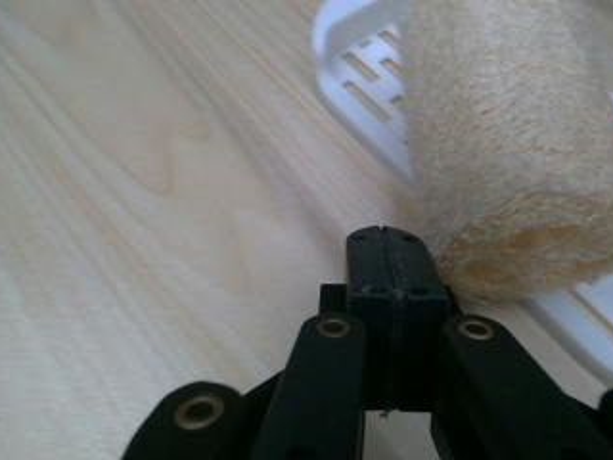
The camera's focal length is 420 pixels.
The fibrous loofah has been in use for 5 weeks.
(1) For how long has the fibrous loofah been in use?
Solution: It has been in use for 5 weeks.
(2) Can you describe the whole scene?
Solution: A black gripper with closed jaws reaches in from the bottom edge over a light wood-grain surface. On the right, a tan, fibrous, cylinder-shaped loofah rests on a white plastic rack with slots.
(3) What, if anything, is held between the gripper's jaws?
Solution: Nothing appears to be held, as the jaws are closed together.
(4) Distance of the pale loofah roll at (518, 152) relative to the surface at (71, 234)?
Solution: 12.4 centimetres.
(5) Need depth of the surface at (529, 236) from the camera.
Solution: 8.7 centimetres.
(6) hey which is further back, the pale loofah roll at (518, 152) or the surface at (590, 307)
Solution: The surface at (590, 307).
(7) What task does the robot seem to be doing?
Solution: It seems to be placing a loofah on a white slotted rack or picking it up from there, though one photo can't show which.
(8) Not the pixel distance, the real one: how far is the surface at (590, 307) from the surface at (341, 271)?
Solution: 7.1 centimetres.
